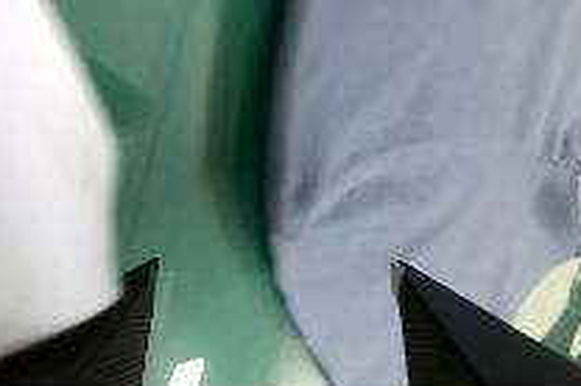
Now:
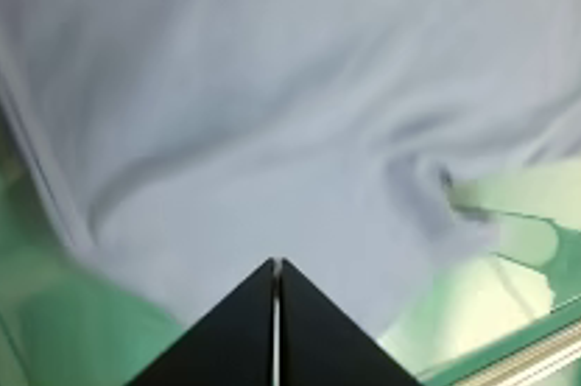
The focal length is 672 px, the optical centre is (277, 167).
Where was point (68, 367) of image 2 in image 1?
out of view
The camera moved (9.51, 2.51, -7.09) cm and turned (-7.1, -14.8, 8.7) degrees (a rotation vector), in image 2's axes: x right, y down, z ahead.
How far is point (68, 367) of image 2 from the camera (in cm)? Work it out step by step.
Same point in image 1: out of view, so can't triangulate
Depth ≈ 32.0 cm
